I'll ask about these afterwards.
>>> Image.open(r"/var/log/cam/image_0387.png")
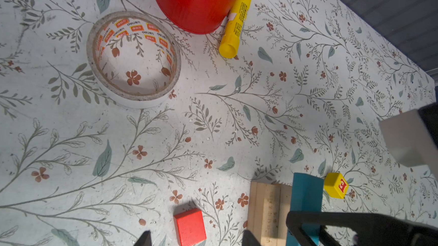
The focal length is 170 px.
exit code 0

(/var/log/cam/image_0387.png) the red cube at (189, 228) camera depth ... 18.4 cm
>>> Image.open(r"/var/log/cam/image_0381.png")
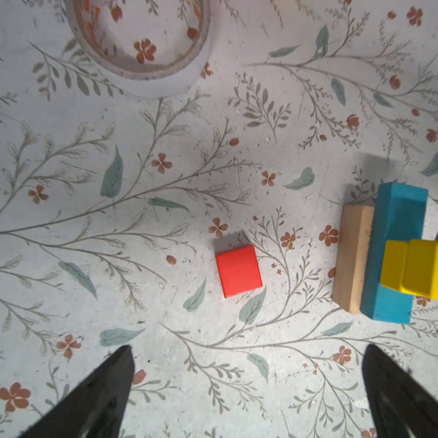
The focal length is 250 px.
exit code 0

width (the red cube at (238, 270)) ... 2.9 cm
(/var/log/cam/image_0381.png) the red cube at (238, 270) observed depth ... 18.2 cm
